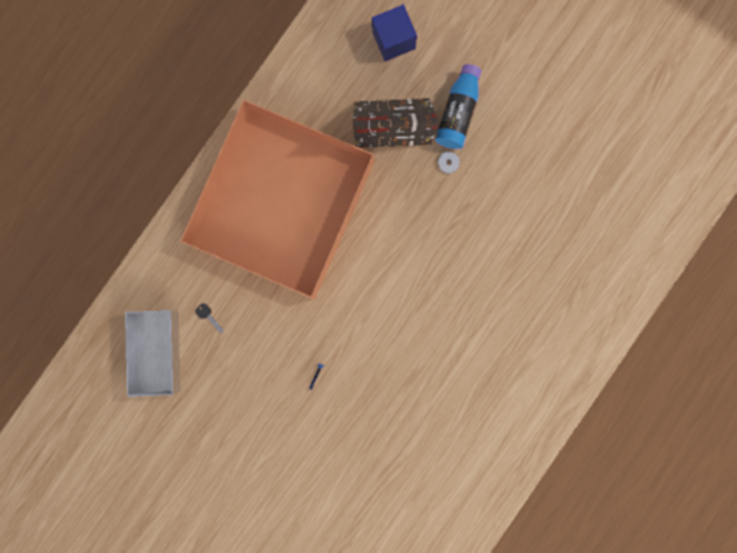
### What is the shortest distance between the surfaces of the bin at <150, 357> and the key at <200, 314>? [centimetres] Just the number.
2.7

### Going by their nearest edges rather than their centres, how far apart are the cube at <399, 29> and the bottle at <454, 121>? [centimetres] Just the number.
7.7

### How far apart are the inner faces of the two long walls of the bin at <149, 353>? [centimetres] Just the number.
6.4

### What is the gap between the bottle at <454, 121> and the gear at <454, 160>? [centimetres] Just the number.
0.7

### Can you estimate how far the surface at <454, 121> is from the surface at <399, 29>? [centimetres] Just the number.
15.6

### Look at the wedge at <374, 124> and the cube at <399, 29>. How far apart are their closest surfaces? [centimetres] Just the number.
5.8

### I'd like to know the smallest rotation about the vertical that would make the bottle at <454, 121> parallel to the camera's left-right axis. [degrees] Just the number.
73

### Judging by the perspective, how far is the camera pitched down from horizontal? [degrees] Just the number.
87

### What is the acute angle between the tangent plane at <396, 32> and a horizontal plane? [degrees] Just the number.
0

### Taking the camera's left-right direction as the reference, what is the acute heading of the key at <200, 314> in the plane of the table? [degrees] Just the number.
47

